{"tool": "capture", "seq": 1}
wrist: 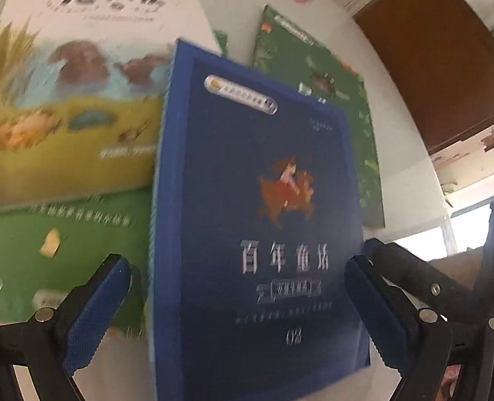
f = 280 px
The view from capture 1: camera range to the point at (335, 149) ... 8.3 inches
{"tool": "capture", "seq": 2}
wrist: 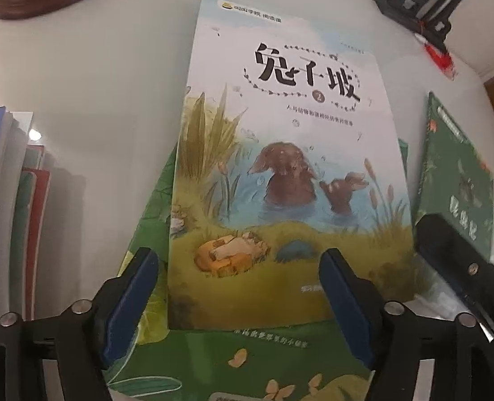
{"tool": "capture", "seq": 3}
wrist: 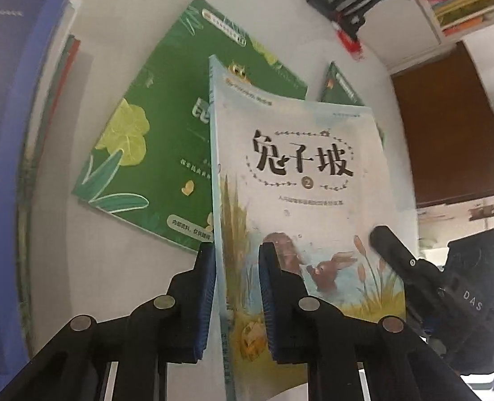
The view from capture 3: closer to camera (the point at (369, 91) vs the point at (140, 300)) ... the point at (140, 300)
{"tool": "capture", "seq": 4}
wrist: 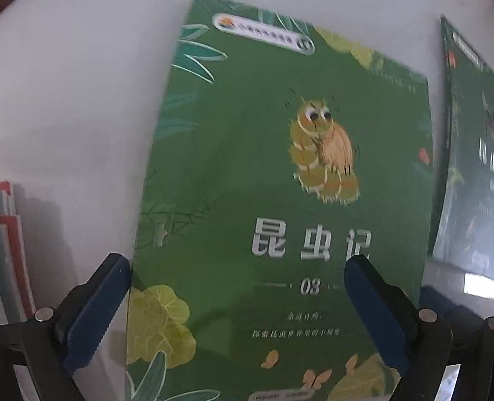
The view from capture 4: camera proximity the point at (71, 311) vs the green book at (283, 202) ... the point at (71, 311)
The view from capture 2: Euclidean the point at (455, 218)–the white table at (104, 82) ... 11.9 inches
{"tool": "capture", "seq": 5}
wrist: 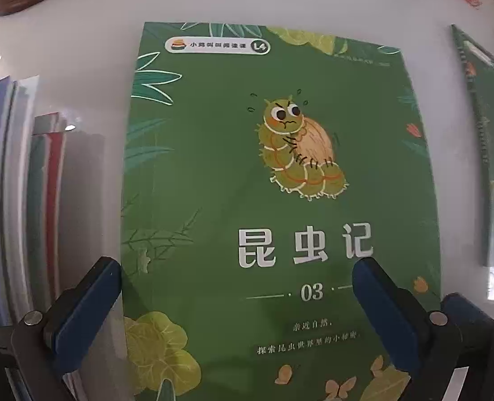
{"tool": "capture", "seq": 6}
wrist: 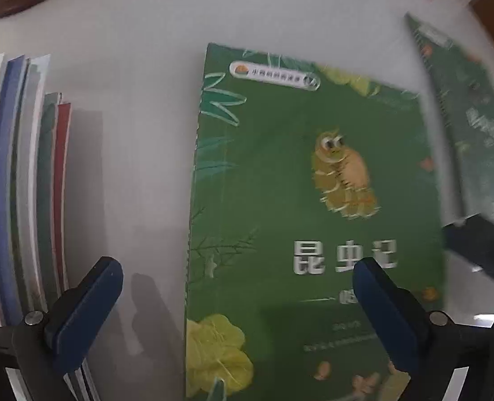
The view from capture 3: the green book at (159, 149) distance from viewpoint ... 6.9 inches
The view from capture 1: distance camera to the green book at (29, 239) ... 3.5 inches
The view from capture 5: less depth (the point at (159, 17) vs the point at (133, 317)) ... the point at (133, 317)
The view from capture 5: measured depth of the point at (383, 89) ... 5.3 inches
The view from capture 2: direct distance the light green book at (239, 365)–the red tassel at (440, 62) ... 17.4 inches
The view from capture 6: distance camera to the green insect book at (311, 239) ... 5.0 inches
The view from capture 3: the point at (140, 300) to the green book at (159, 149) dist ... 4.0 inches
